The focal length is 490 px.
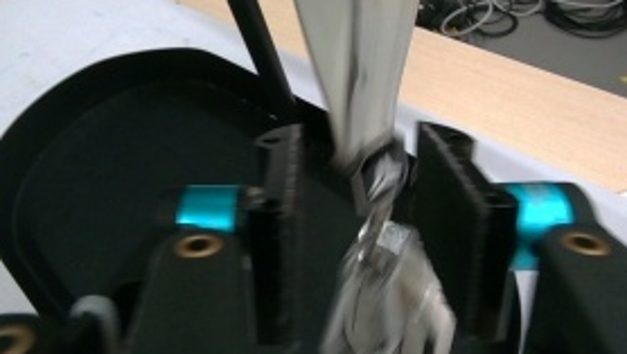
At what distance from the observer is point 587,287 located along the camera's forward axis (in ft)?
0.187

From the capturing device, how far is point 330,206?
0.809 feet

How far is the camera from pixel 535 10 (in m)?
1.351

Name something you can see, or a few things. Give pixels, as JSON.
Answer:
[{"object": "strap", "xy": [355, 14]}, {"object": "tag", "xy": [389, 319]}]

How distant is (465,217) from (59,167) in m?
0.288

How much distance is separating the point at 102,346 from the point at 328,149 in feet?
0.661

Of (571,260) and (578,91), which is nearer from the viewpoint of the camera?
(571,260)

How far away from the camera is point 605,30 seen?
4.213ft

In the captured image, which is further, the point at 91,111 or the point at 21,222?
the point at 91,111

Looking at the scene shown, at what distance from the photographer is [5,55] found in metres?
0.400

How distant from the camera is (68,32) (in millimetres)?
404

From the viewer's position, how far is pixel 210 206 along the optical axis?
82 mm

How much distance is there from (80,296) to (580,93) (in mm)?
297

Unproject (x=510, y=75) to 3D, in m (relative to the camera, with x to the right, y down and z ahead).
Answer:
(0.125, -0.065, 0.308)

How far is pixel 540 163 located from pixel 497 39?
1215 millimetres

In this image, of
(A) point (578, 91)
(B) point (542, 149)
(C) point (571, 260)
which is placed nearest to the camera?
(C) point (571, 260)

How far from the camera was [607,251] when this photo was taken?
0.064m

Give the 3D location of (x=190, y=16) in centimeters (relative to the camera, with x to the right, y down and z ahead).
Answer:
(-9.8, -12.8, 38.3)
